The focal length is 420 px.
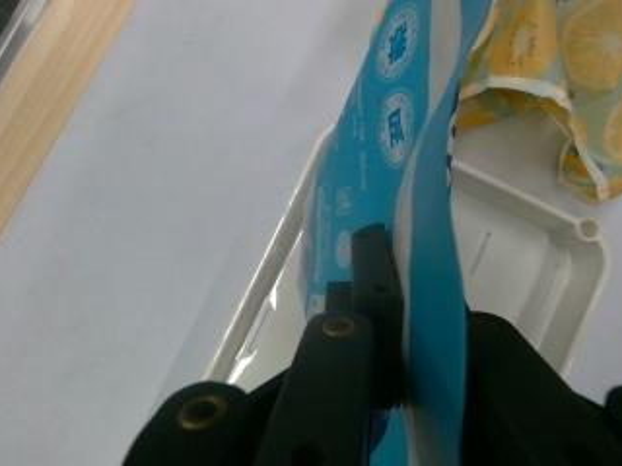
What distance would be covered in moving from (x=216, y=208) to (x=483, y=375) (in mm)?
271

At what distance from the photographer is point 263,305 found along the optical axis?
0.30 metres

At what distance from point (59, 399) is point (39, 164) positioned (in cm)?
16.8

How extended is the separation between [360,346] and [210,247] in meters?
0.26

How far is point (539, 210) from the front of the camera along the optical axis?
0.27 metres

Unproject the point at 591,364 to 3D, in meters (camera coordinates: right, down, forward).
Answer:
(0.202, 0.094, 0.285)

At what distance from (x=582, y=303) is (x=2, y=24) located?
50.48 inches

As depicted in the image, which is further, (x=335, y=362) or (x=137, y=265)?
(x=137, y=265)

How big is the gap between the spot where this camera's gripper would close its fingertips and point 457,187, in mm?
205

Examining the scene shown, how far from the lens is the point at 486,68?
0.777 feet

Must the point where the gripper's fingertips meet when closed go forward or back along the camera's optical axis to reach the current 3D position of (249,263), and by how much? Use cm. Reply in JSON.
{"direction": "forward", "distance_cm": 19.4}

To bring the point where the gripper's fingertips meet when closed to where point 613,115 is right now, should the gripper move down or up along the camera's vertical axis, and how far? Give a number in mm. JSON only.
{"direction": "up", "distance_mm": 76}

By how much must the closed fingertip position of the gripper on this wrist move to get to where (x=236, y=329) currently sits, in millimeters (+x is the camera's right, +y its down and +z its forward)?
(-68, 57, 174)

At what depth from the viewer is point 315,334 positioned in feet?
0.24

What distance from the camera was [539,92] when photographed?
21.2cm

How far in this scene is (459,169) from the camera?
0.27 meters

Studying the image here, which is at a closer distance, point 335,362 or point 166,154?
point 335,362

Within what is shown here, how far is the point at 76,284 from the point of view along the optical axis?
31.3cm

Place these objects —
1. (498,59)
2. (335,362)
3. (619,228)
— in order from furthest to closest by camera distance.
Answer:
(619,228) → (498,59) → (335,362)

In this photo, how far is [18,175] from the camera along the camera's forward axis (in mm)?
324

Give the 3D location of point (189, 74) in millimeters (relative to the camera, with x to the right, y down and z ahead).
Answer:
(-90, -118, 323)

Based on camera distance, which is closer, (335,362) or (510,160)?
(335,362)

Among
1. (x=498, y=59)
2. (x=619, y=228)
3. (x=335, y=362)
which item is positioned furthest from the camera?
(x=619, y=228)

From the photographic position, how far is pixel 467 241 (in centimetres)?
29.7

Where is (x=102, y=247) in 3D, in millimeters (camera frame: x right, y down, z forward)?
(-149, 10, 314)

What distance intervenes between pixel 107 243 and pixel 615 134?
0.34m

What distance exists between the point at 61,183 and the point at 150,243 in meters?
0.08
